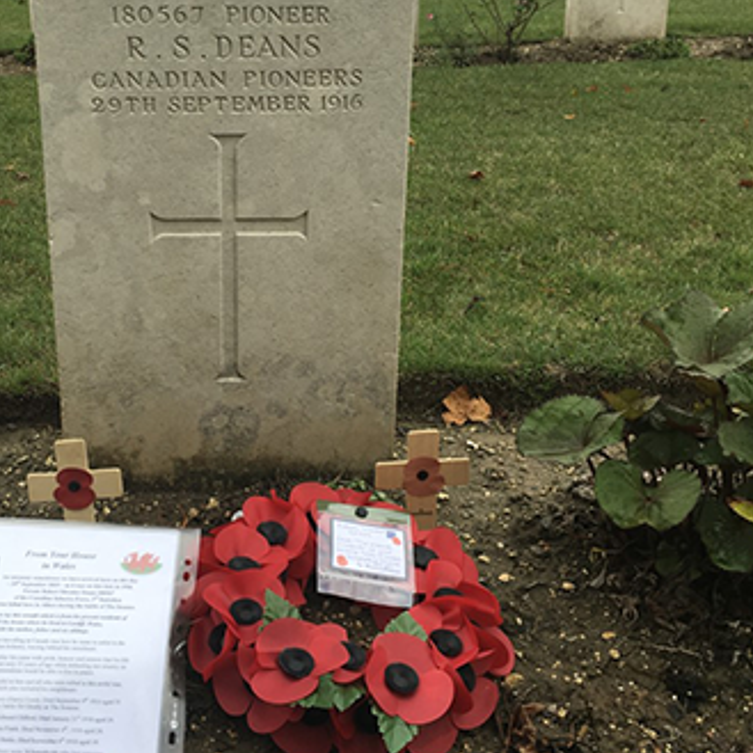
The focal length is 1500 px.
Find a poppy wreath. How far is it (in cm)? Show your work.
Location: (323, 658)
Opposite edges: (197, 587), (497, 696)
Size in pixels = √((497 − 197)² + (696 − 587)²) = 319 px
Real size ≈ 29.0 cm
Depth = focal length × real size ÷ size in pixels = 1500 × 29.0 ÷ 319 = 136.4 cm
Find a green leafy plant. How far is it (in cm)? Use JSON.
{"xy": [694, 438], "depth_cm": 149.5}
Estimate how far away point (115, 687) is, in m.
1.342
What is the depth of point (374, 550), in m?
1.479
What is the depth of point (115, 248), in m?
1.684
